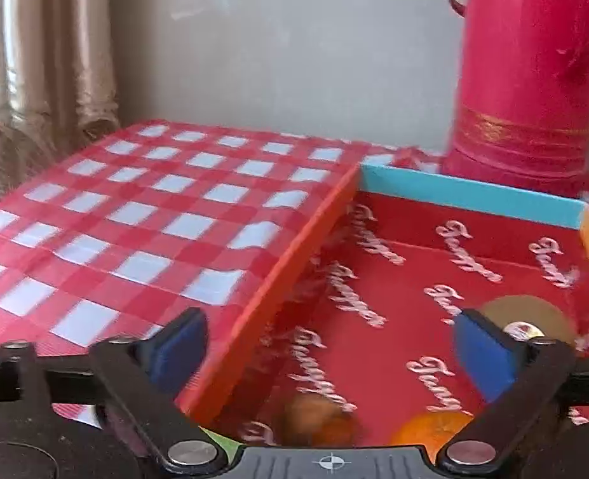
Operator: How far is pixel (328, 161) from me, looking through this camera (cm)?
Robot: 48.2cm
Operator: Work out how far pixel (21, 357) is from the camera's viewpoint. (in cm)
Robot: 8.7cm
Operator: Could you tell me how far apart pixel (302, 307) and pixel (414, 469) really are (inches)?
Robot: 7.6in
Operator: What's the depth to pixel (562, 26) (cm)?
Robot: 31.0cm
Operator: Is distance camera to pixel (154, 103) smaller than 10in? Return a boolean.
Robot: false
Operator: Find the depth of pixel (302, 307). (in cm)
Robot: 25.3cm
